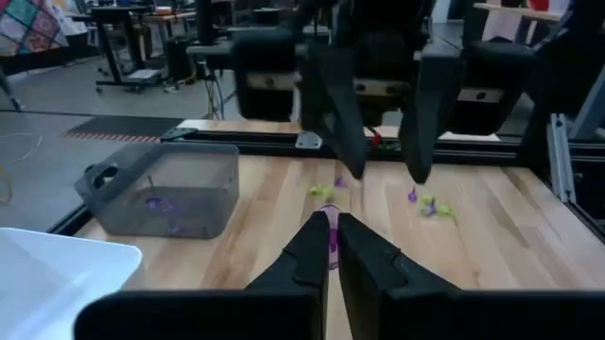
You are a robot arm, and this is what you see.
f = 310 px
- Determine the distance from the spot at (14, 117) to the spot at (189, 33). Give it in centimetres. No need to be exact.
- 229 cm
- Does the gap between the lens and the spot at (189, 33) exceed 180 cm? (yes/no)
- yes
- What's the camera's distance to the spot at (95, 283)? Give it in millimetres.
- 333 mm
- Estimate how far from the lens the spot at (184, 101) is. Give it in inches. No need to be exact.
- 141 in
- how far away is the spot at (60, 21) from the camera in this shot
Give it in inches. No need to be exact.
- 180 in
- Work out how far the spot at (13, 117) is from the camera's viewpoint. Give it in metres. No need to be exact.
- 3.18 m
